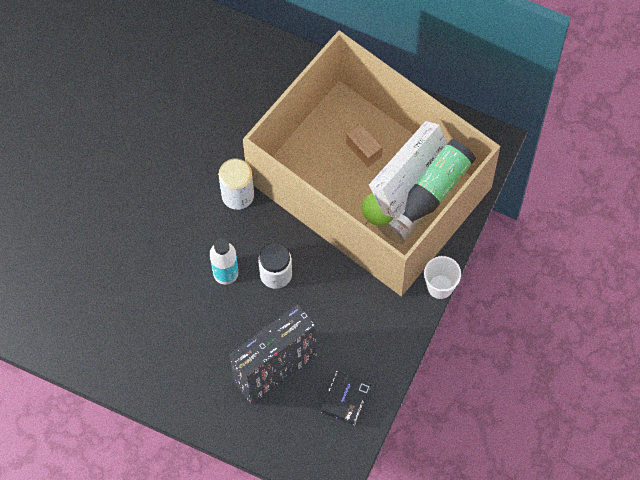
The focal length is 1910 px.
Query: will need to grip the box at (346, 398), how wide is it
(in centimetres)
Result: 7
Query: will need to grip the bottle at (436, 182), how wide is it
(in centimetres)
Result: 6
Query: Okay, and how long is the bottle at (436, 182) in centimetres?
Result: 20
